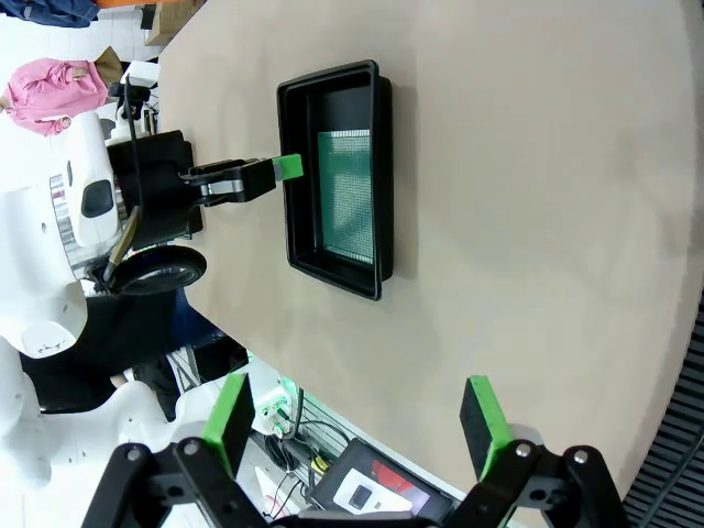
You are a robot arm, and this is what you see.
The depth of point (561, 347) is 9.2 in.
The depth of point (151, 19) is 95.4 in.
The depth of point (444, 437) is 13.3 in.
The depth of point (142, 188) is 10.3 in.
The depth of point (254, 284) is 22.2 in.
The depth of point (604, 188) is 7.4 in.
